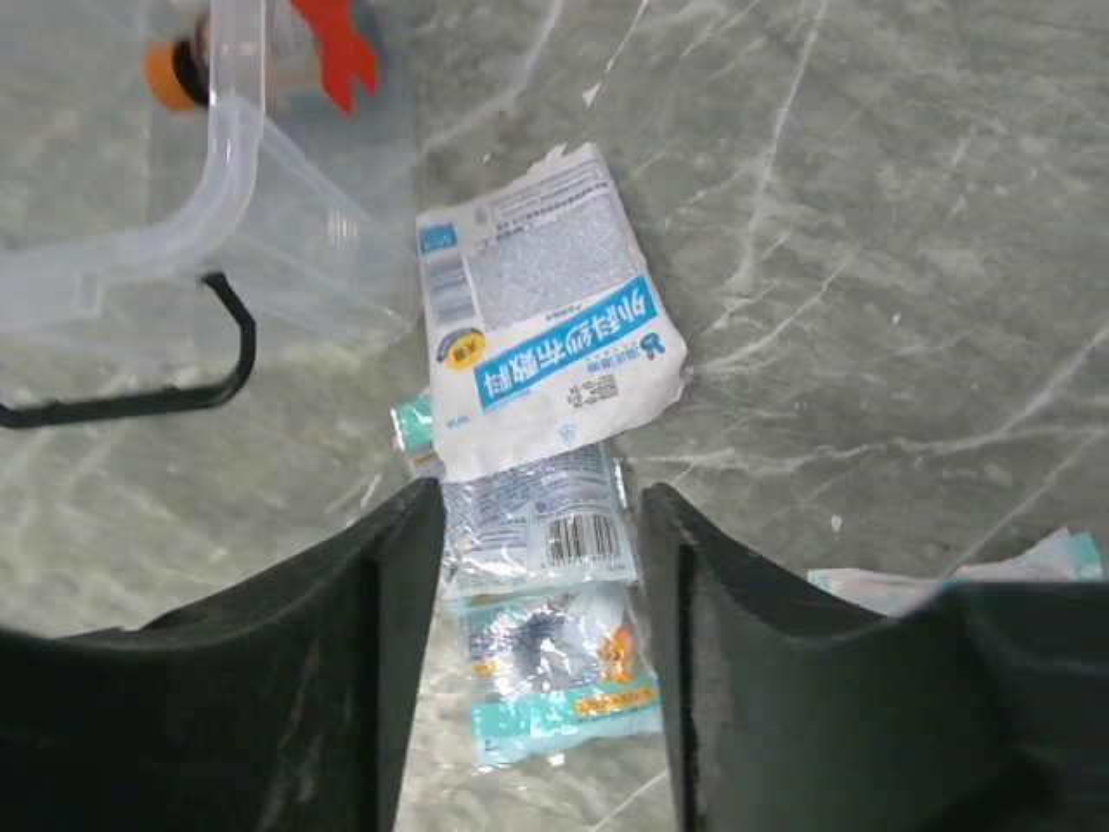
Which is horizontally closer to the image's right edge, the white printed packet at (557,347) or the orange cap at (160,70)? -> the white printed packet
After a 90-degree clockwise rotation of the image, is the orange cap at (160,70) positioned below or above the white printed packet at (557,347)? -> above
